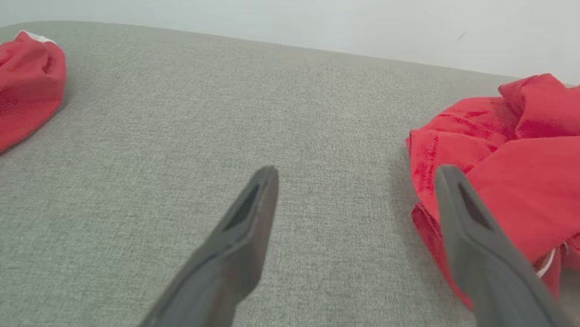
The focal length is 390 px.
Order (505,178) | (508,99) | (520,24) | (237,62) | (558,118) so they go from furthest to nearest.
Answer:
1. (520,24)
2. (237,62)
3. (508,99)
4. (558,118)
5. (505,178)

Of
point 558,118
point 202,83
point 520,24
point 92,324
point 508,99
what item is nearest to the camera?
point 92,324

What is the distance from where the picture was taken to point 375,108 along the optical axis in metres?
0.33

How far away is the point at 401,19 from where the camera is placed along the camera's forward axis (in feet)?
1.95

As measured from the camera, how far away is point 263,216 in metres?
0.10

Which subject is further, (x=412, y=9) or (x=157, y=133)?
(x=412, y=9)

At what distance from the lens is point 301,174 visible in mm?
254

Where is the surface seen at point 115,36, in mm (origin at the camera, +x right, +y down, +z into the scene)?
(-176, -129, 423)

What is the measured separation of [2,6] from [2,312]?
2.052 ft

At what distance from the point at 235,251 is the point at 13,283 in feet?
0.54

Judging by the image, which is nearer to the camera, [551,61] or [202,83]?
[202,83]

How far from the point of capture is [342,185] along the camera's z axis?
0.810 feet

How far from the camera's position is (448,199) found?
0.09 meters

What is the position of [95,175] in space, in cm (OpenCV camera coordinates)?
(-11.4, 0.7, 24.6)

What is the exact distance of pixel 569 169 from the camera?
0.670 feet

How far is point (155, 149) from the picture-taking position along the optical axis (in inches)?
10.51

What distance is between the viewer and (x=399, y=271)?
202 mm

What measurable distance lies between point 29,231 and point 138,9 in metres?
0.50

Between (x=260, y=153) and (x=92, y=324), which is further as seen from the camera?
(x=260, y=153)

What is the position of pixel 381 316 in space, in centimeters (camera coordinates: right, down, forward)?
(4.4, 7.5, 18.4)

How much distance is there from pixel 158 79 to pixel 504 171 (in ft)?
0.92

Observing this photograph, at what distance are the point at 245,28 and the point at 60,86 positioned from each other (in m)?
0.38

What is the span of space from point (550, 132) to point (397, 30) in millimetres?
392
